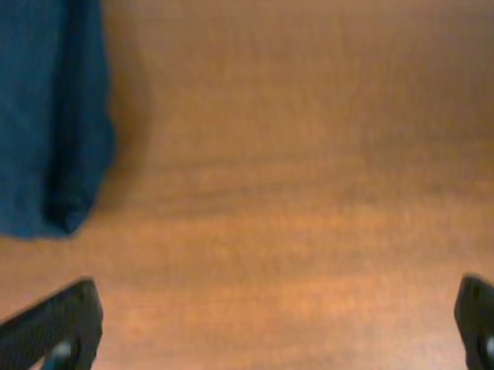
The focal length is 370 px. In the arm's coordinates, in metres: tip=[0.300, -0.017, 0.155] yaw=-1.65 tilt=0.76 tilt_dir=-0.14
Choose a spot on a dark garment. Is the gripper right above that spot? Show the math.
Dark garment: pixel (15, 130)
Going straight down, the gripper lands at: (265, 288)
Error right in the image ~ -0.154 m
Error up in the image ~ 0.089 m
Image right, in the arm's axes = (cos(yaw), sin(yaw)) = (cos(-1.65), sin(-1.65)) = (-0.079, -0.997)
Image up, in the arm's axes = (-sin(yaw), cos(yaw)) = (0.997, -0.079)
Move = error right * image right + error up * image up = -0.154 * (-0.079, -0.997) + 0.089 * (0.997, -0.079) = (0.101, 0.147) m
Target = tip + move = (0.300, -0.017) + (0.101, 0.147) = (0.401, 0.130) m
Length of the move = sqrt(0.101**2 + 0.147**2) = 0.178 m
Lined up (within 0.02 m)? 0.178 >= 0.02, so no
